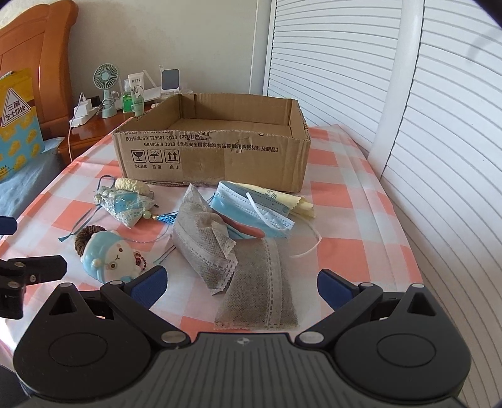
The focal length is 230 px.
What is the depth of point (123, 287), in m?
0.09
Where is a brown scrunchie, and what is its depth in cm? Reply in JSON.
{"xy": [84, 235], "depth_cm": 21.5}
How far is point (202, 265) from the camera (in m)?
0.19
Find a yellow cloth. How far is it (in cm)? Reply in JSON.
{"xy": [298, 206], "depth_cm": 24.2}
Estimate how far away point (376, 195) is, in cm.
31.1
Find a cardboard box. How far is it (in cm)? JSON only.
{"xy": [201, 139], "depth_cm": 25.8}
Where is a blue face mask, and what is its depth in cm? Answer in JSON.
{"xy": [244, 206], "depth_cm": 22.3}
